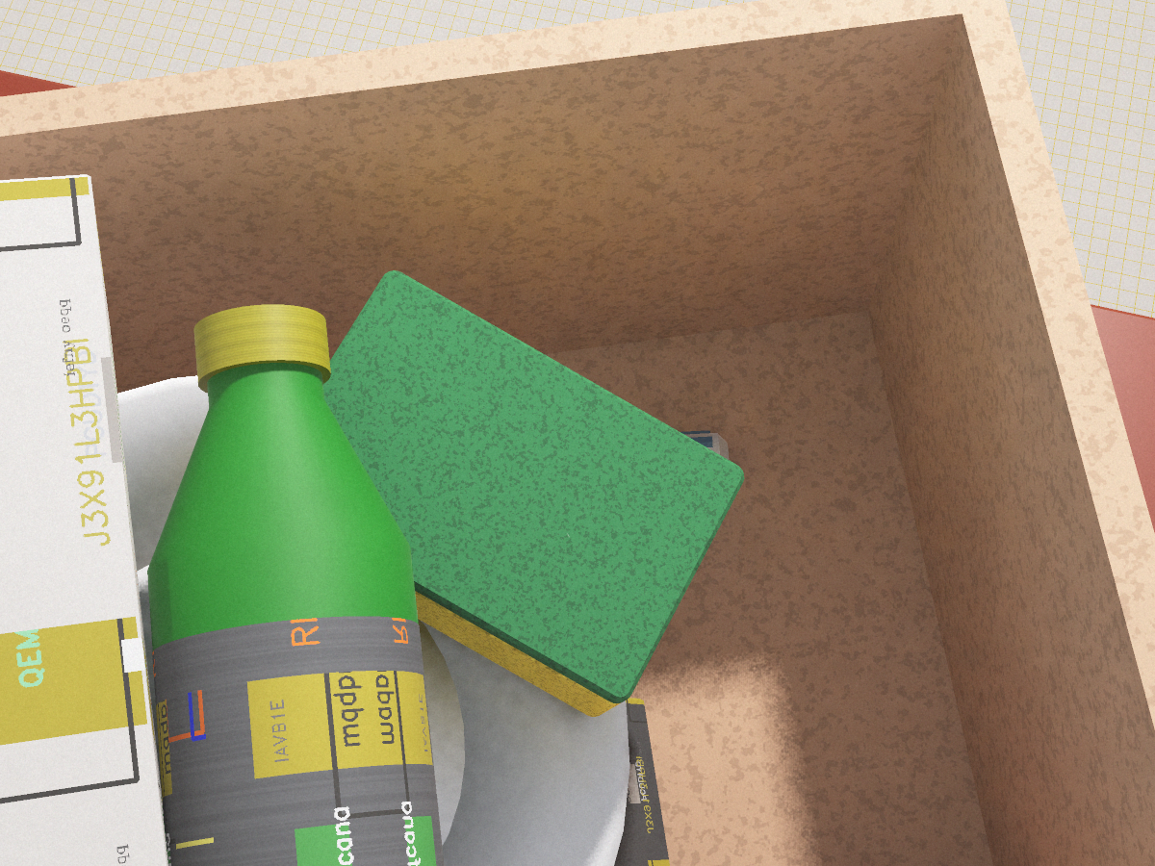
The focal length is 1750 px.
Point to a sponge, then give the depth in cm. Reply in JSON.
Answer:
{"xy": [525, 494], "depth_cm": 42.4}

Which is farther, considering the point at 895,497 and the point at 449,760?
the point at 895,497

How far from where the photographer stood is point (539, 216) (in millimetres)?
497

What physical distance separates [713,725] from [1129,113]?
1.210 m

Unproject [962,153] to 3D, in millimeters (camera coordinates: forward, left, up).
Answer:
(449, -99, 72)

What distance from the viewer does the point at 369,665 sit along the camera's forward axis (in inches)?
14.29

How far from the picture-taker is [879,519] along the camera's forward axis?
56.0cm

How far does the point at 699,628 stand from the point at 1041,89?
118.2 cm

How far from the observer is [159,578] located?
372 millimetres

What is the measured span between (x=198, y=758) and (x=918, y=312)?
0.261 metres

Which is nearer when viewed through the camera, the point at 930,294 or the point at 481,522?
the point at 481,522

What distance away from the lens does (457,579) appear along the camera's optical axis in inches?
16.36

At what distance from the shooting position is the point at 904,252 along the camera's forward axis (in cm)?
52.5

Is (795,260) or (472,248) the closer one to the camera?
(472,248)

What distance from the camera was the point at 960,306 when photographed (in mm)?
472

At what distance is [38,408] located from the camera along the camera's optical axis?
0.325 meters

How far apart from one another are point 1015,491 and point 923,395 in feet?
0.286

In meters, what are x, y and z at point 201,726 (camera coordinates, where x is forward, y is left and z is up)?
(0.357, 0.077, -0.060)
